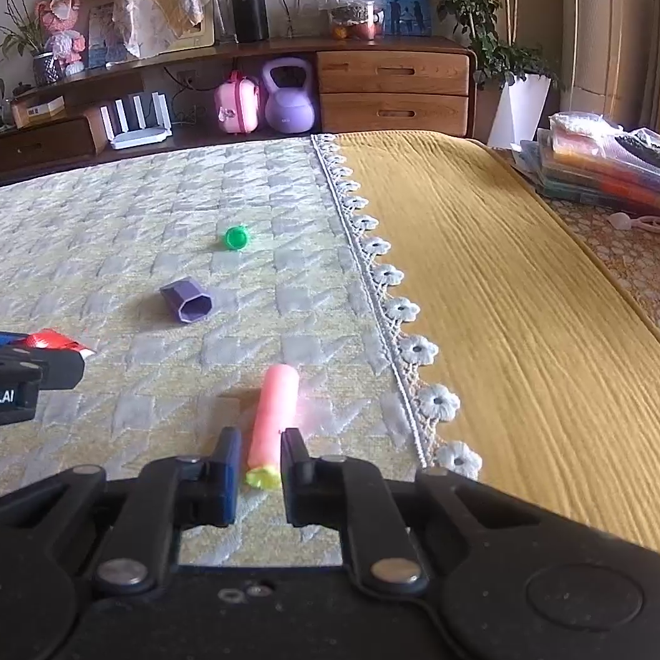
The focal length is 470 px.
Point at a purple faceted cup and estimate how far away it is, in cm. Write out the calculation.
Location: (189, 302)
Opposite edges: (177, 280), (199, 320)
Apparent size = sqrt((199 - 177)^2 + (320 - 280)^2) = 46 px
Real size: about 2.7 cm
Distance from the camera = focal length * real size / apparent size = 470 * 2.7 / 46 = 27.6 cm
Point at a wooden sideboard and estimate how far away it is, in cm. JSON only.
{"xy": [390, 82], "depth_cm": 129.7}
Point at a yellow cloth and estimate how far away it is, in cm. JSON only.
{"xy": [584, 417], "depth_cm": 18.4}
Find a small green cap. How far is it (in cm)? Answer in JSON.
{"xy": [237, 234], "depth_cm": 32.3}
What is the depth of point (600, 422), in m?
0.180
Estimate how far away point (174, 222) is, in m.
0.373
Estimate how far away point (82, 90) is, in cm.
155.4
